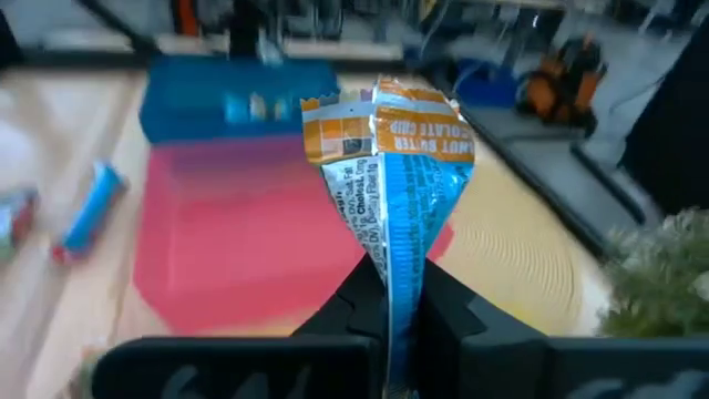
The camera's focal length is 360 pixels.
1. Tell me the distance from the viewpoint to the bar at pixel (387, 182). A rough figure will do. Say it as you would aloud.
Eighty-four millimetres
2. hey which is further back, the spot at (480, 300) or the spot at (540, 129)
The spot at (540, 129)
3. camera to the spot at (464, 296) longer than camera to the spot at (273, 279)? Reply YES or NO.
NO
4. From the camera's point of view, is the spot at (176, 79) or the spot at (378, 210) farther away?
The spot at (176, 79)
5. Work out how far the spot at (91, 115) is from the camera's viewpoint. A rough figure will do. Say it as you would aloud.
Four hundred sixty-six millimetres
